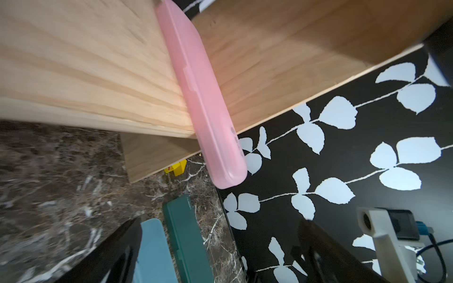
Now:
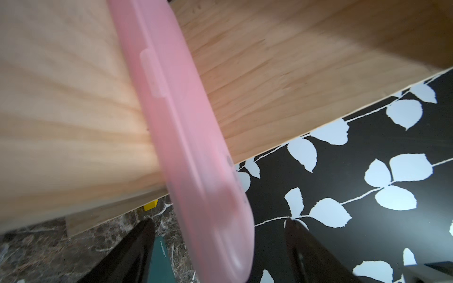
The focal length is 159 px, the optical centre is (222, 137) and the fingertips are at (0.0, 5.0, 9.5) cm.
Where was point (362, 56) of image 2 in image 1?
[324, 56]
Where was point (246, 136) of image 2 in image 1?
[244, 114]
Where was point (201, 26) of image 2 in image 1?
[216, 36]
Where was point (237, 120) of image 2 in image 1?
[239, 102]
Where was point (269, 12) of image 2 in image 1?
[262, 25]
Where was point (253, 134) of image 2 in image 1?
[249, 112]
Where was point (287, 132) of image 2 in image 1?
[271, 110]
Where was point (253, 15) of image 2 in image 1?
[251, 28]
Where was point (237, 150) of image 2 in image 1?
[238, 123]
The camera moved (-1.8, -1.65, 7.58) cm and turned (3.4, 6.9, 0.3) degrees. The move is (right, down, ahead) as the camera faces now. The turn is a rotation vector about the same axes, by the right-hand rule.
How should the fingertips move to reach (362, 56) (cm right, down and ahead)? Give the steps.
In image 1: (324, 56)
Lens distortion: small
Without the rotation = (324, 56) rotated by (-3.4, -6.9, -0.3) degrees = (296, 72)
Shift in x = 296 - 362 = -66 px
Pixels from centre = 296 - 222 = 74 px
Depth = (focal length × move right - pixels from centre × move ahead) / shift = (159 × (-1.8) - 74 × 7.58) / (-66) = (-286.2 - 560.92) / (-66) = -847.12 / (-66) = 12.8 cm
Right of the camera ≈ 11.3 cm
Down from the camera ≈ -6.2 cm
Offset = (right, down, depth) - fingertips = (11.3, -6.2, 12.8) - (0.0, 5.0, 9.5) = (11.3, -11.2, 3.3) cm
Between the fingers? no
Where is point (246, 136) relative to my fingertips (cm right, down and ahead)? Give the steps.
In image 1: (244, 114)
Lens distortion: small
Without the rotation = (244, 114) rotated by (-3.4, -6.9, -0.3) degrees = (225, 124)
Shift in x = 225 - 246 = -21 px
Pixels from centre = 225 - 222 = 3 px
Depth = (focal length × move right - pixels from centre × move ahead) / shift = (159 × (-1.8) - 3 × 7.58) / (-21) = (-286.2 - 22.74) / (-21) = -308.94 / (-21) = 14.7 cm
Right of the camera = (x - centre x) × depth / focal length = (246 - 222) × 14.7 / 159 = 2.2 cm
Down from the camera = (y - centre y) × depth / focal length = (136 - 137) × 14.7 / 159 = -0.1 cm
Offset = (right, down, depth) - fingertips = (2.2, -0.1, 14.7) - (0.0, 5.0, 9.5) = (2.2, -5.1, 5.2) cm
Between the fingers? no
